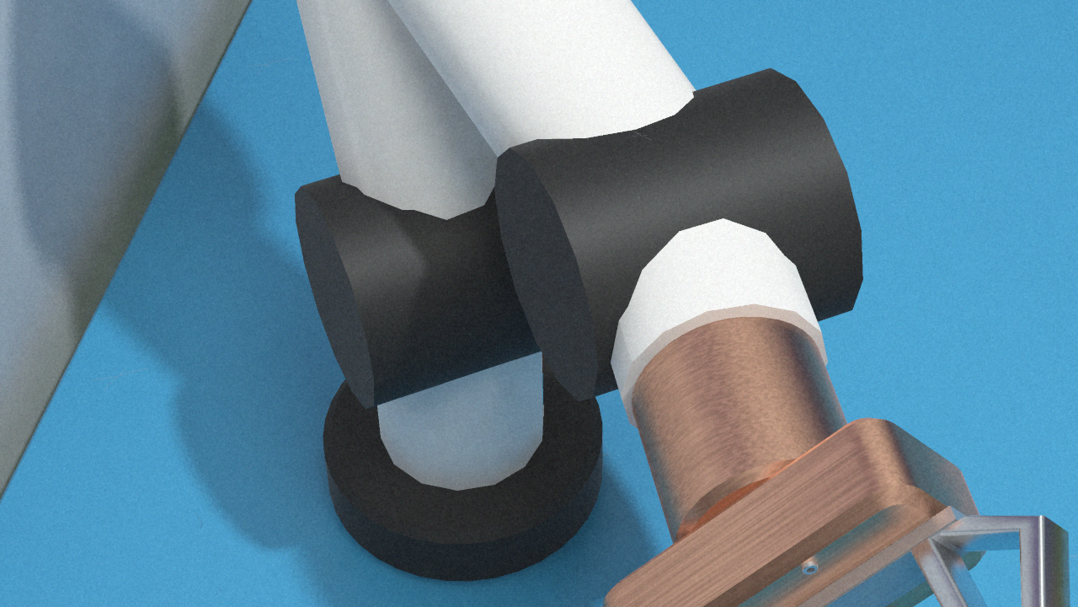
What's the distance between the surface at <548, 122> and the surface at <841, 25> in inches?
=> 18.7
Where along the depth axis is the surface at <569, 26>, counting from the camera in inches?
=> 32.8
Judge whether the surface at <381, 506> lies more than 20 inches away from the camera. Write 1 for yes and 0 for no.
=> 1
